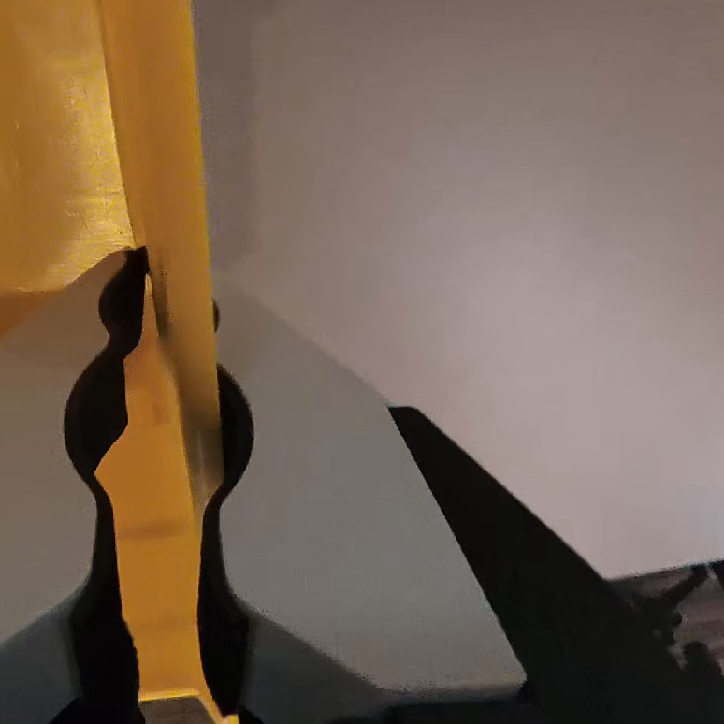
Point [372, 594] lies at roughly 7.6 cm from the camera.
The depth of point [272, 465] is 8.8 cm.
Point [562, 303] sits 26.2 cm from the camera.
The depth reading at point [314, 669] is 6.9 cm.
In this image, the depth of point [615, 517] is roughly 38.3 cm.
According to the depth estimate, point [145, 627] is 16.8 cm from the camera.
